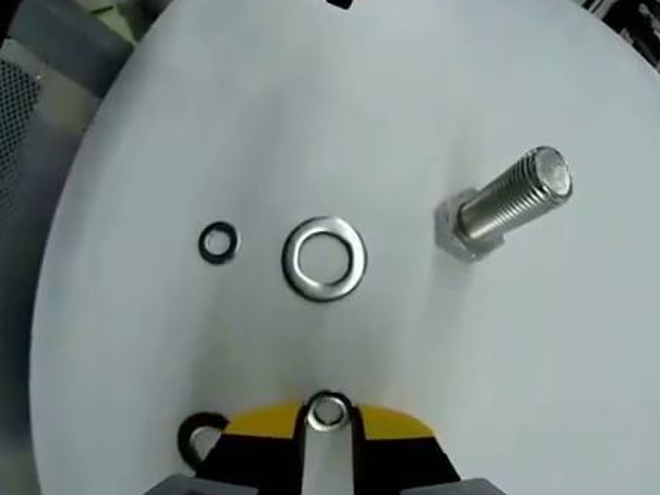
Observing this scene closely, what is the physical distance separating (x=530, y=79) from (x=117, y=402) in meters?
0.313

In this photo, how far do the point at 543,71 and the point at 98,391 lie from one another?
1.138 ft

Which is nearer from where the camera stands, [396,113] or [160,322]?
[160,322]

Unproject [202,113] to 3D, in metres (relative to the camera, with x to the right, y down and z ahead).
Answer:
(-0.065, -0.071, 0.145)

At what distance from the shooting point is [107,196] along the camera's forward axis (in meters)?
0.134

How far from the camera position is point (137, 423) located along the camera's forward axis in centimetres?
11.2

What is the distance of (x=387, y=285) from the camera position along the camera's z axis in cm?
13.0

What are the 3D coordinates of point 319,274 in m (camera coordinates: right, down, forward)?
(-0.004, 0.011, 0.130)

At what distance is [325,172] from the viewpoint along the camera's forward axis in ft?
0.458

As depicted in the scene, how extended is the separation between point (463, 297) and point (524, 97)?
14.0 cm

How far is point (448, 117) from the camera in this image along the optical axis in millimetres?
150

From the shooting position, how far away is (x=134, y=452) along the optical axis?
108mm

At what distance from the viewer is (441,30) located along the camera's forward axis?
167 millimetres

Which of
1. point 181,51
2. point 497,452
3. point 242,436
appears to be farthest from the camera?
point 181,51

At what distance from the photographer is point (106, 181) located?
0.136 metres

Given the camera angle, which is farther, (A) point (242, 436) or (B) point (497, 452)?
(B) point (497, 452)

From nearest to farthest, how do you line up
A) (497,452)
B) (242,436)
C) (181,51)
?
(242,436), (497,452), (181,51)

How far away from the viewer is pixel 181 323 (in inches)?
4.85

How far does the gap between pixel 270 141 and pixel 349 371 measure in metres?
0.109

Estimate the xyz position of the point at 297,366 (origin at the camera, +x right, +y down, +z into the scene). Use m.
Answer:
(-0.013, 0.049, 0.122)

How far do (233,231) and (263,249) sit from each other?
1.6cm

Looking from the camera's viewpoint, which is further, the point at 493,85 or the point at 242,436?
the point at 493,85

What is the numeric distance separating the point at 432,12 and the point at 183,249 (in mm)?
224
